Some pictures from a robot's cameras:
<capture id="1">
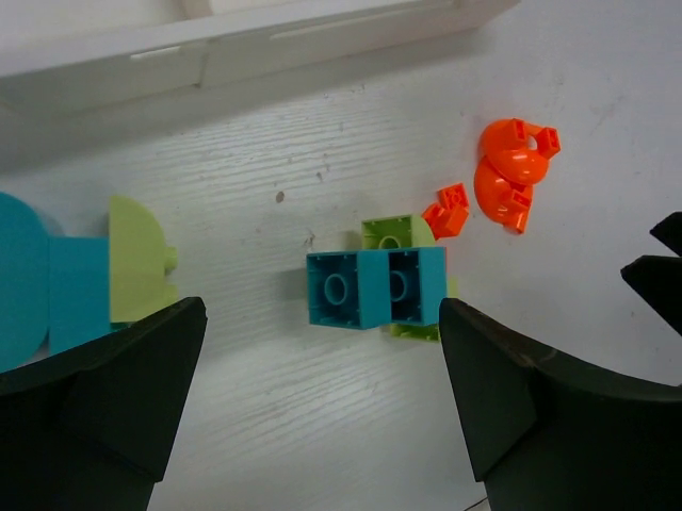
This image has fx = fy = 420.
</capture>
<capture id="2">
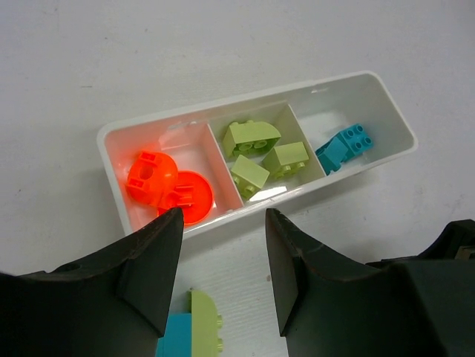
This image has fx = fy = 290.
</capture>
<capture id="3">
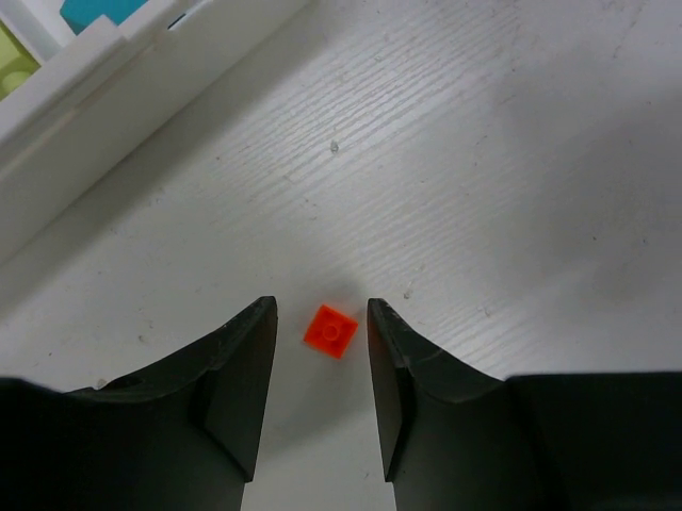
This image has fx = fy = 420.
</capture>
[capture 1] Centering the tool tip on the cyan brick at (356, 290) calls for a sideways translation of 11mm right.
